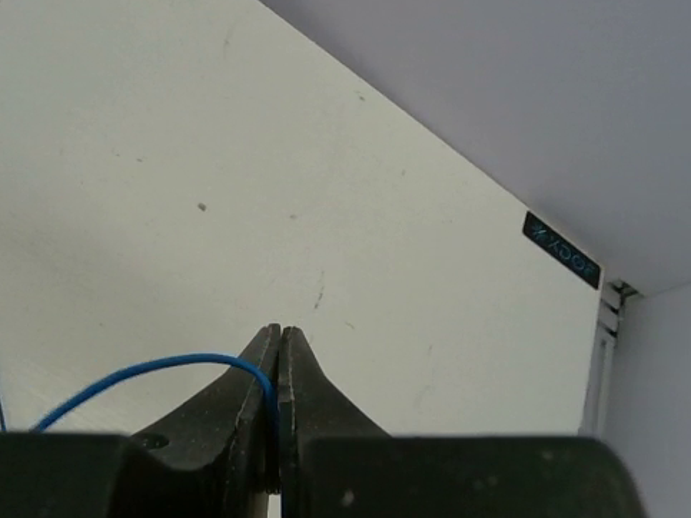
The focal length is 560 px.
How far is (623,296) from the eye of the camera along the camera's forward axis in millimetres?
653

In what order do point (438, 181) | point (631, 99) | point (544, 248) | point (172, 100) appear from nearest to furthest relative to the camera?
point (172, 100), point (631, 99), point (438, 181), point (544, 248)

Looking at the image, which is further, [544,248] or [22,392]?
[544,248]

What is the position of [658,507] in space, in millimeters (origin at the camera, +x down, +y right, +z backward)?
(213, 268, -489)

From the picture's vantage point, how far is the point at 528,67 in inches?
19.09

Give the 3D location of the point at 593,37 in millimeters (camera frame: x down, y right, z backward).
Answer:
(-170, 190, -448)

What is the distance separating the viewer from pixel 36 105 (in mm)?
374

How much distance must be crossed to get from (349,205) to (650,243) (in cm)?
32.3

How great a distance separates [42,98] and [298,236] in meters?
0.21

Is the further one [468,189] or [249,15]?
[468,189]

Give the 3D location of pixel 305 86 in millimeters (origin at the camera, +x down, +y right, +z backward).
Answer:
(-153, -36, -502)

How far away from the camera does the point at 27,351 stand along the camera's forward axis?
0.32 m

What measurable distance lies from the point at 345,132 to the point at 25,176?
266mm

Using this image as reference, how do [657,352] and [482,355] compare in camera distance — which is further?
[657,352]

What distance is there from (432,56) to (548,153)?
0.14 metres

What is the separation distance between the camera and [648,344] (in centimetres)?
60.1

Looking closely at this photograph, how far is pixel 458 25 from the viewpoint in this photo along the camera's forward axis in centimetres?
47.6

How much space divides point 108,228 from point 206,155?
0.10 m

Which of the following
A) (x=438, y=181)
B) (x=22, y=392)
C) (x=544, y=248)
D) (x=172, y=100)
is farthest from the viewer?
(x=544, y=248)

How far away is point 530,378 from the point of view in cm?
50.9

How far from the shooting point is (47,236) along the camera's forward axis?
34.6cm

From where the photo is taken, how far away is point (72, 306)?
33.8 centimetres

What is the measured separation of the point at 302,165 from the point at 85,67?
0.18 metres
